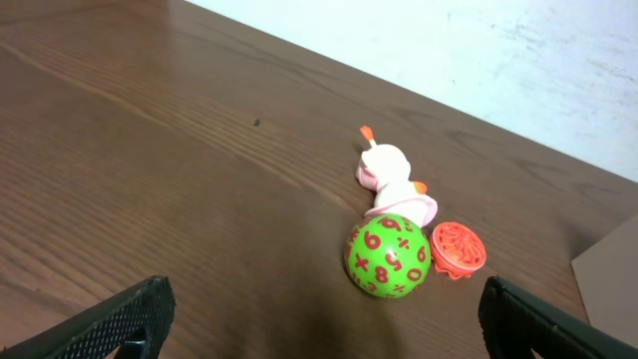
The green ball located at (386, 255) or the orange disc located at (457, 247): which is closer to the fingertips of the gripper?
the green ball
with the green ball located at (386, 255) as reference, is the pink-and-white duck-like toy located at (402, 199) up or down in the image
up
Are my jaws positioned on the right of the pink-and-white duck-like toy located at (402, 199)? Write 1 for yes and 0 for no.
0
